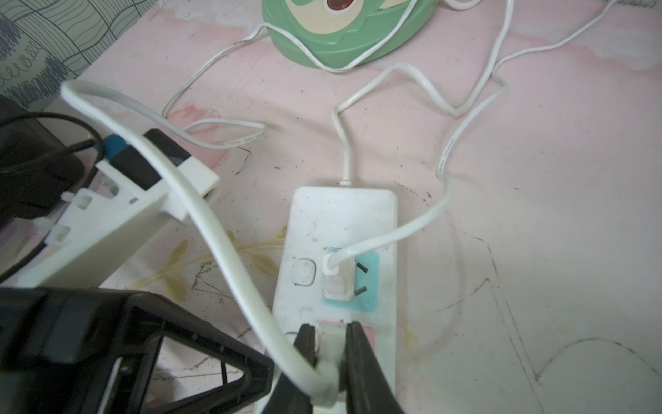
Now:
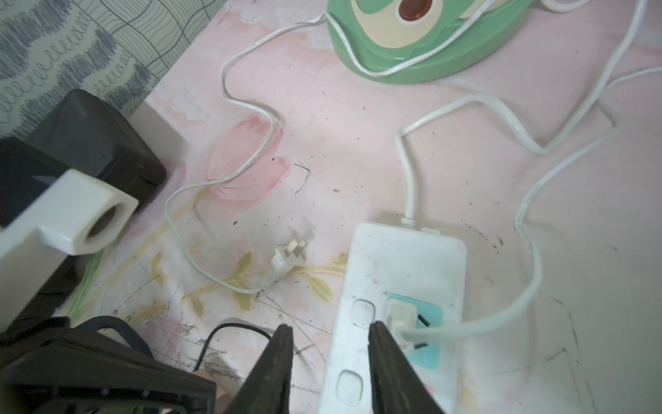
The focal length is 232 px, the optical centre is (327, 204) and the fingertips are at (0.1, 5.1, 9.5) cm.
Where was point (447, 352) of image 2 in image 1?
[384, 291]
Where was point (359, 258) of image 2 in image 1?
[298, 220]
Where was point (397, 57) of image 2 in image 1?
[330, 42]
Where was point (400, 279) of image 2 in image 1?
[338, 233]
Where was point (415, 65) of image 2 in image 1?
[347, 48]
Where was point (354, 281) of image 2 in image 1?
[294, 242]
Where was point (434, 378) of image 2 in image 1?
[374, 320]
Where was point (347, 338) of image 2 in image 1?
[289, 299]
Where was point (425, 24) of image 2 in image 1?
[351, 13]
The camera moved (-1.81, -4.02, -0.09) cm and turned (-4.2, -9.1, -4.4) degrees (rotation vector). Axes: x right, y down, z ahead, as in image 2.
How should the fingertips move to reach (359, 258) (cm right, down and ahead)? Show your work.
Match in image 1: (298, 220)
Lens distortion: small
Without the rotation = (298, 220) rotated by (4.2, 9.1, 4.4) degrees = (335, 202)
Shift in y = 202 − 258 = -56 px
Pixels from centre = 202 − 204 = -2 px
Depth = (focal length × move down − pixels from centre × move ahead) / shift = (232 × (-4.02) − (-2) × (-0.09)) / (-56) = (-932.64 − 0.18) / (-56) = -932.82 / (-56) = 16.7 cm
Right of the camera ≈ 2.3 cm
Down from the camera ≈ 3.6 cm
Offset = (right, down, depth) − fingertips = (2.3, 3.6, 16.7) − (0.1, 5.1, 9.5) = (2.2, -1.5, 7.2) cm
If I closed now, would that point be between the fingertips? no
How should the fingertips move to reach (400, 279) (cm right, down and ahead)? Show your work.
Match in image 1: (338, 233)
Lens distortion: small
Without the rotation = (338, 233) rotated by (4.2, 9.1, 4.4) degrees = (374, 218)
Shift in y = 218 − 279 = -61 px
Pixels from centre = 218 − 204 = 14 px
Depth = (focal length × move down − pixels from centre × move ahead) / shift = (232 × (-4.02) − 14 × (-0.09)) / (-61) = (-932.64 − (-1.26)) / (-61) = -931.38 / (-61) = 15.3 cm
Right of the camera ≈ 4.8 cm
Down from the camera ≈ 4.6 cm
Offset = (right, down, depth) − fingertips = (4.8, 4.6, 15.3) − (0.1, 5.1, 9.5) = (4.7, -0.5, 5.8) cm
If I closed now, would that point be between the fingertips? no
